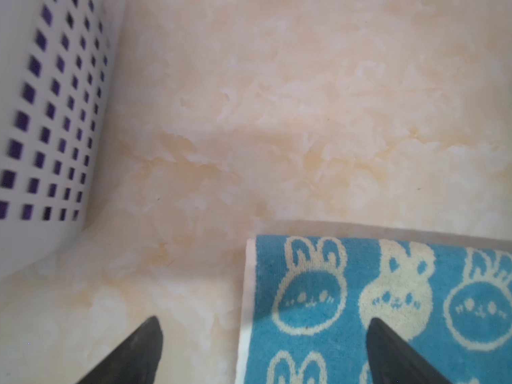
Q: To slide the blue towel at (489, 312) toward the centre of the photo, which side of it should you push on, right or left? Return JSON.
A: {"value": "right"}
Q: Which way should the blue towel at (489, 312) slide to get farther from the centre of the photo, right or left? Return JSON.
A: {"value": "right"}
